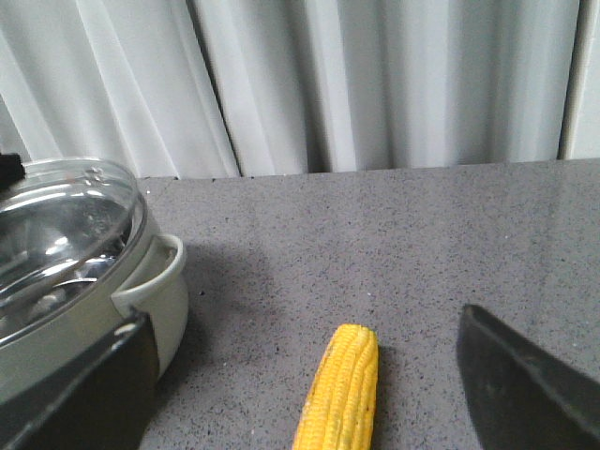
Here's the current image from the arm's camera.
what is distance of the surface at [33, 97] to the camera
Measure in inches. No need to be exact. It's 28 inches away.
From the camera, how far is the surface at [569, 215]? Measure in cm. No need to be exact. Estimated at 50 centimetres.
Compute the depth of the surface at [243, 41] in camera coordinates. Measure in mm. Somewhere near 586 millimetres.
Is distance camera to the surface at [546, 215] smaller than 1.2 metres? Yes
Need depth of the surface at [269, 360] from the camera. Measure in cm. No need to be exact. About 41 centimetres from the camera.
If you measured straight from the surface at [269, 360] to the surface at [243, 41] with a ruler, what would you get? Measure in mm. Approximately 395 millimetres.
